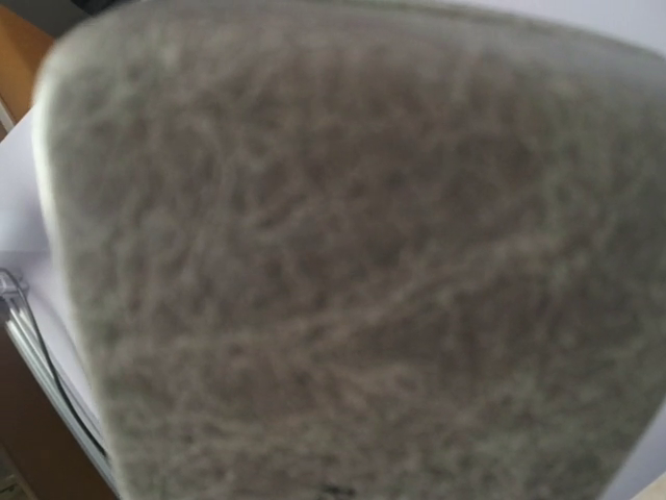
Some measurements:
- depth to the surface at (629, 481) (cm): 57.7
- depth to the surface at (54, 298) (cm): 69.4
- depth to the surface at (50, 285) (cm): 69.4
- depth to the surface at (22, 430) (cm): 114.9
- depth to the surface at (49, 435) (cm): 119.1
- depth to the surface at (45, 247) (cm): 68.1
